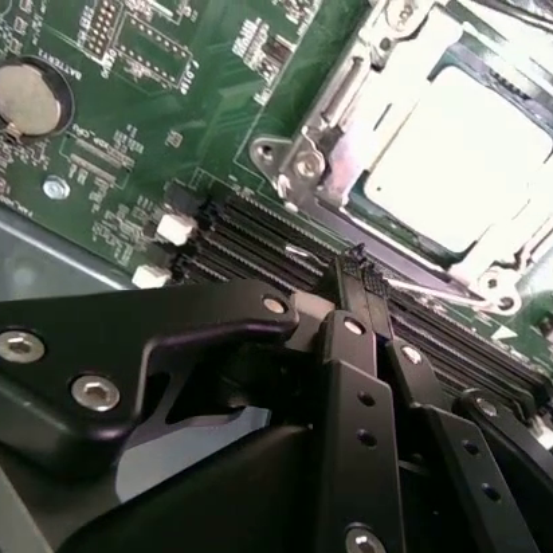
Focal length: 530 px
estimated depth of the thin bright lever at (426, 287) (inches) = 7.1
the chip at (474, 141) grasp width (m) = 0.043
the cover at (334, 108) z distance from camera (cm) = 14.5
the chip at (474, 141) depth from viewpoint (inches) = 5.8
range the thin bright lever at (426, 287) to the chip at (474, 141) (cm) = 5.1
